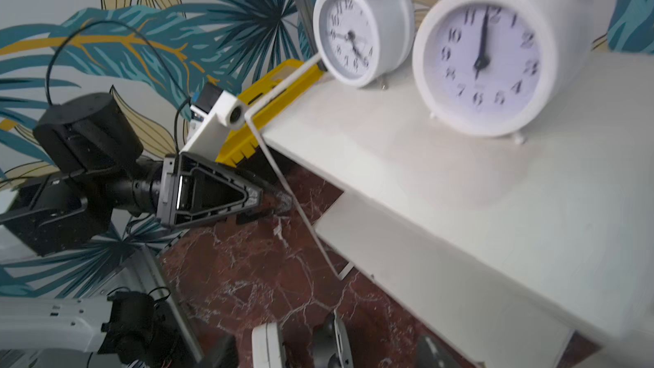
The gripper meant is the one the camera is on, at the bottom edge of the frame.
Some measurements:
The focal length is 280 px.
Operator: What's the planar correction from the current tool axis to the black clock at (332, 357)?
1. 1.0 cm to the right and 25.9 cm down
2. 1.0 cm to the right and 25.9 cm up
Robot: 1.
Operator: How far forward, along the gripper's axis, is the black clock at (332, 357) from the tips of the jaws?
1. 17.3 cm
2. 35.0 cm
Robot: 1.
